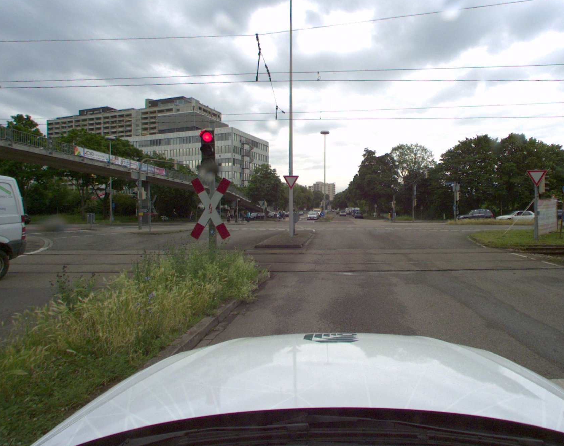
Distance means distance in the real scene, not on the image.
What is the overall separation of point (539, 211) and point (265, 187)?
4023 cm

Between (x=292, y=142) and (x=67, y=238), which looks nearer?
(x=292, y=142)

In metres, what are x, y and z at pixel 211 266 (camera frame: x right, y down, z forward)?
(-1.14, 0.73, 5.86)

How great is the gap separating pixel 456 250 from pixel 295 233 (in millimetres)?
8848

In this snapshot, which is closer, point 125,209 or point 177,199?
point 177,199

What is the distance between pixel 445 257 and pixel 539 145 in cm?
5366

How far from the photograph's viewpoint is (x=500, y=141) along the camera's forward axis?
4859 cm

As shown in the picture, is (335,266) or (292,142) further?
(292,142)

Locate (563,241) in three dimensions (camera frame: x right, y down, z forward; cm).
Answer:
(1284, 86, 1325)

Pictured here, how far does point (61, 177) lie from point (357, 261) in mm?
59406

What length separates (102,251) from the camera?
14087 millimetres

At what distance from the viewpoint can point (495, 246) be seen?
12490mm

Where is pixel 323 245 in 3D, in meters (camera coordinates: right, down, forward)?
(1.91, 0.94, 14.24)

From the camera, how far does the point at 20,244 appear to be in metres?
8.87

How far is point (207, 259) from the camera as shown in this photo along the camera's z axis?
577cm

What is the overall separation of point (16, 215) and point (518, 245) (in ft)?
55.9

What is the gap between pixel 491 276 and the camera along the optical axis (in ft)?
22.3

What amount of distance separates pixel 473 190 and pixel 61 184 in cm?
7521

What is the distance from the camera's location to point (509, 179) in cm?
4627

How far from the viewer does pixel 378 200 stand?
218ft

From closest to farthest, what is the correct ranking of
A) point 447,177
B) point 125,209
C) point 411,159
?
1. point 447,177
2. point 411,159
3. point 125,209

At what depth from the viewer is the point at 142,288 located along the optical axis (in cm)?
436

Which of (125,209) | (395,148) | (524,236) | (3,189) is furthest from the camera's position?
(125,209)
